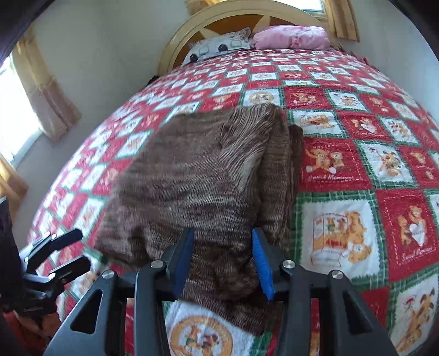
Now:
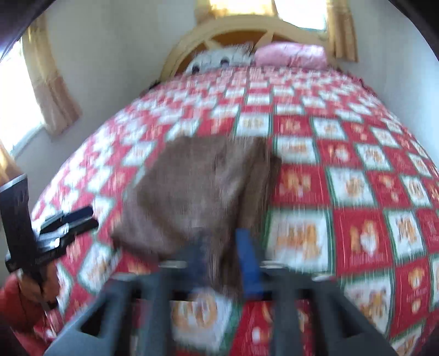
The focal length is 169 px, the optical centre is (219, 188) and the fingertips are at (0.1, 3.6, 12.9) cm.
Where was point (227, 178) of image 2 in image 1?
[237, 152]
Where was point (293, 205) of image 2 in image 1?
[328, 188]
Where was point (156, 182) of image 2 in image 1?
[145, 172]
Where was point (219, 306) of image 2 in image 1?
[236, 340]
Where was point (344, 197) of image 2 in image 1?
[384, 175]
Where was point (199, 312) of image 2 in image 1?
[207, 345]
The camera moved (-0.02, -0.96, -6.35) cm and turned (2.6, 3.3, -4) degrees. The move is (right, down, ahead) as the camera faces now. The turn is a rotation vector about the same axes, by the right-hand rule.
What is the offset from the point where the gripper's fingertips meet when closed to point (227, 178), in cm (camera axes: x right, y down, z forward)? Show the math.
In image 1: (237, 152)
Lens distortion: small
Without the rotation = (237, 152) rotated by (-2.6, -3.3, 4) degrees = (229, 161)
Disparity in y = 161 - 178 = -17 px
Pixels from centre = 161 - 188 = -27 px
Depth = (focal length × move down - pixels from centre × move ahead) / disparity = (169 × (-0.96) - (-27) × (-6.35)) / (-17) = (-162.24 - 171.45) / (-17) = -333.69 / (-17) = 19.6 cm
Right of the camera = (x - centre x) × depth / focal length = (227 - 219) × 19.6 / 169 = 0.9 cm
Down from the camera = (y - centre y) × depth / focal length = (178 - 188) × 19.6 / 169 = -1.2 cm
Offset = (right, down, depth) - fingertips = (0.9, -1.2, 19.6) - (0.1, 3.6, 12.9) = (0.8, -4.8, 6.7) cm
Is that point where the fingertips would close? no
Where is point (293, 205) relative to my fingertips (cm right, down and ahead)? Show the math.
In image 1: (328, 188)
Lens distortion: too large to triangulate
Depth by eye ≈ 21.2 cm
Right of the camera ≈ 10.0 cm
Down from the camera ≈ 2.2 cm
Offset = (right, down, depth) - fingertips = (10.0, 2.2, 21.2) - (0.1, 3.6, 12.9) = (9.9, -1.4, 8.3) cm
Is that point where the fingertips would close? no
